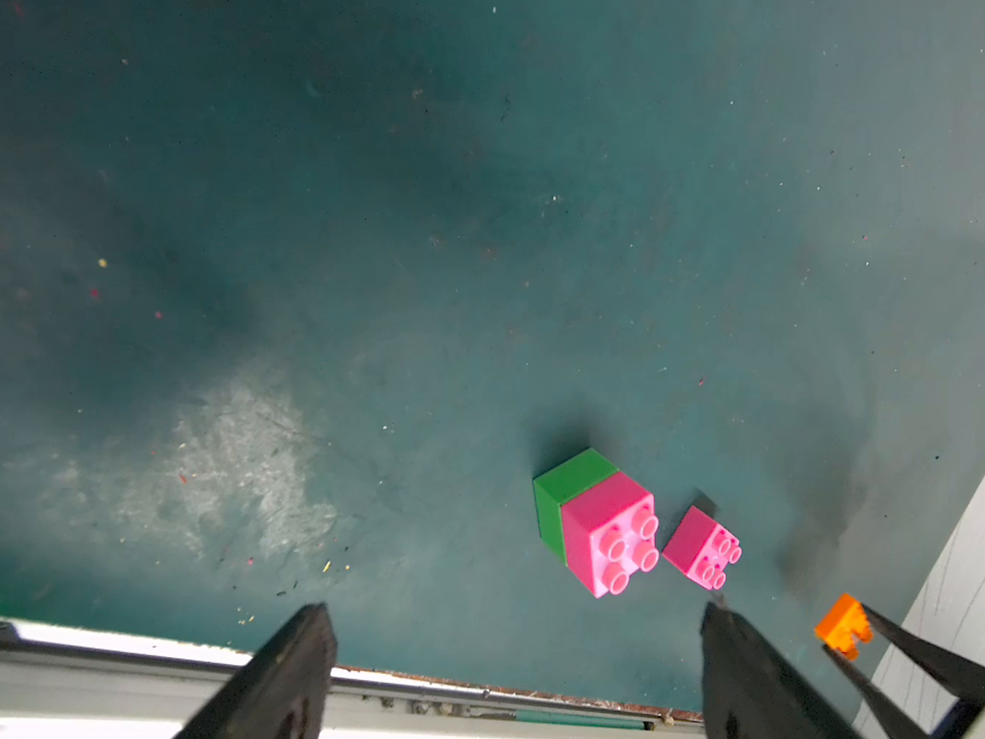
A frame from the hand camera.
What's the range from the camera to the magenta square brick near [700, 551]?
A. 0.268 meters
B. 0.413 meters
A

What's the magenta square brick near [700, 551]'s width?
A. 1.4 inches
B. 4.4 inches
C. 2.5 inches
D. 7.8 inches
A

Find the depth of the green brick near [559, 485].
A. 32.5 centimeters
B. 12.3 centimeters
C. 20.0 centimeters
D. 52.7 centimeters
C

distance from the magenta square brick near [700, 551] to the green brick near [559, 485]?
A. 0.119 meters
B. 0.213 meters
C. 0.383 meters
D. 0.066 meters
A

